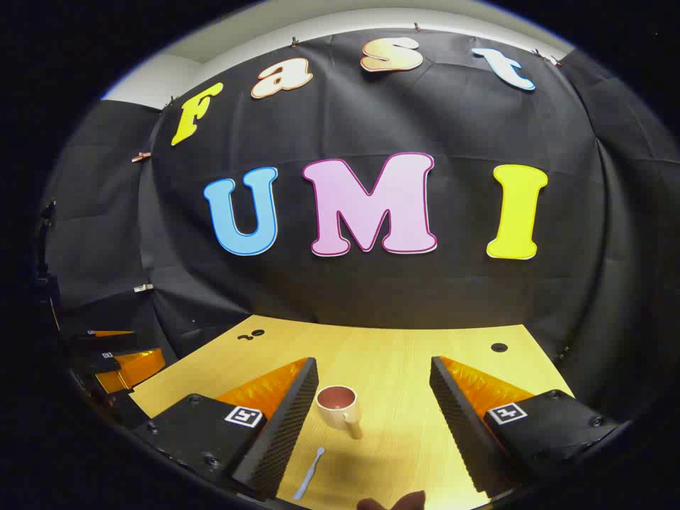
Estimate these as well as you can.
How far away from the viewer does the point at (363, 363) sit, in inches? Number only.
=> 22
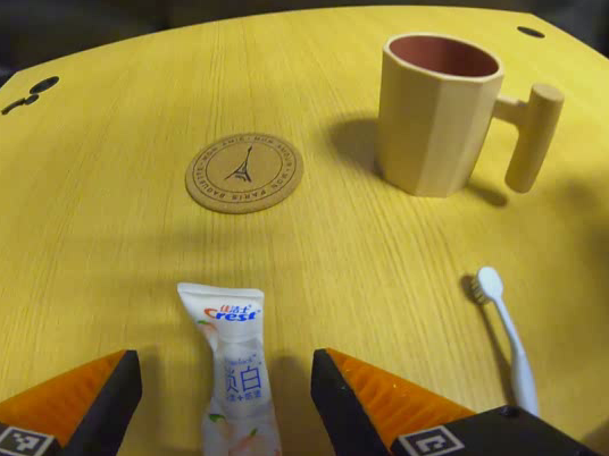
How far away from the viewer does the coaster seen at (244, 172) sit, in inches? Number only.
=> 10
